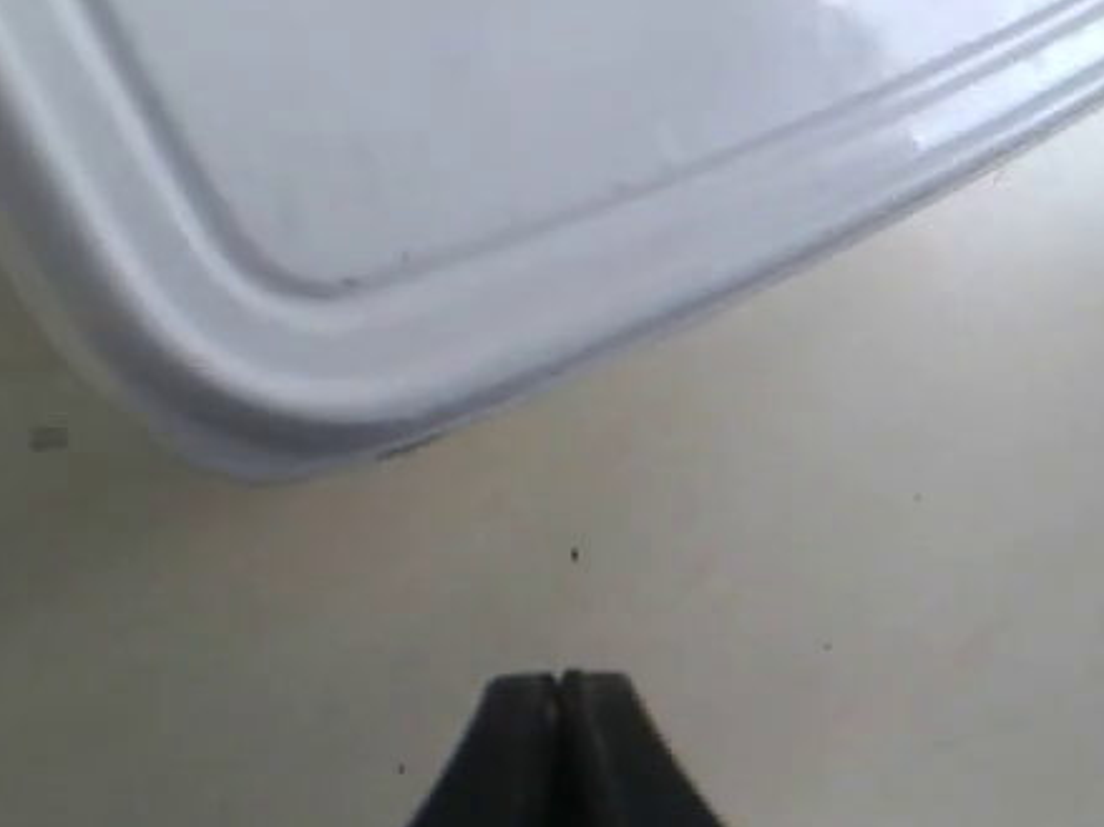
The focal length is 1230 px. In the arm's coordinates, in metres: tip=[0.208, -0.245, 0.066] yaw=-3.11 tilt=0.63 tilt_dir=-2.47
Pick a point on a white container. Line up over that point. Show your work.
White container: pixel (330, 164)
Where the gripper would land: (296, 647)
Gap right in the image ≈ -0.015 m (as if seen from straight overhead; perspective puts the point's pixel right of the landing spot)
Gap up in the image ≈ 0.061 m
Image right, in the arm's axes = (cos(yaw), sin(yaw)) = (cos(-3.11), sin(-3.11)) = (-1.000, -0.032)
Image up, in the arm's axes = (-sin(yaw), cos(yaw)) = (0.032, -1.000)
Move = gap right * image right + gap up * image up = -0.015 * (-1.000, -0.032) + 0.061 * (0.032, -1.000) = (0.017, -0.061) m
Target = tip + move = (0.208, -0.245) + (0.017, -0.061) = (0.225, -0.306) m
Distance to move = sqrt(0.017^2 + (-0.061)^2) = 0.063 m
Lined up to begin with (within 0.02 m)? 0.063 >= 0.02, so no
